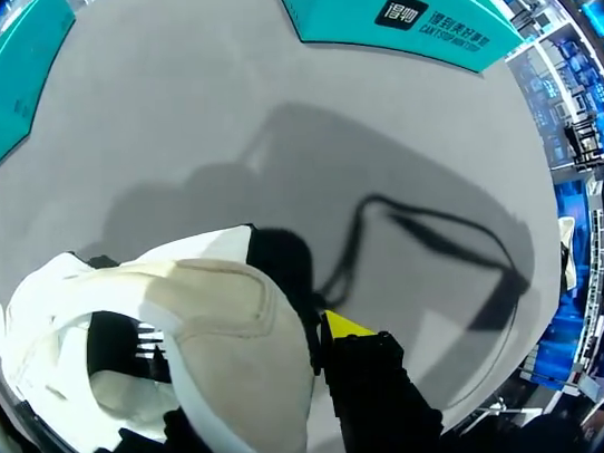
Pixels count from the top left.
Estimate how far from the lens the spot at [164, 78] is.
7.4 in.
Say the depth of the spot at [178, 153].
7.4 in.
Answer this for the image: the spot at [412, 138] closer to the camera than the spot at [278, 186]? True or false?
False.
